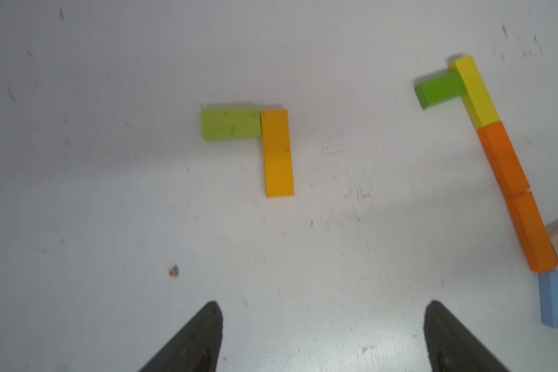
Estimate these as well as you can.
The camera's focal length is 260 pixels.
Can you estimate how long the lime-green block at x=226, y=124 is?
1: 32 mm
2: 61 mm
2: 61 mm
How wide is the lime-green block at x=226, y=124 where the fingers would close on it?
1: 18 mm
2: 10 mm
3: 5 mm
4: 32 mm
4: 32 mm
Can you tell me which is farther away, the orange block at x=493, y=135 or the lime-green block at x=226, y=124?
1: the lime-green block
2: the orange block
2: the orange block
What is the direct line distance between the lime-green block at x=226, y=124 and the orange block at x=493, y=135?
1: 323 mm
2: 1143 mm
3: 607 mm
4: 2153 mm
1: 323 mm
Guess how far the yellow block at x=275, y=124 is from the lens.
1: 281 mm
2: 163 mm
1: 281 mm
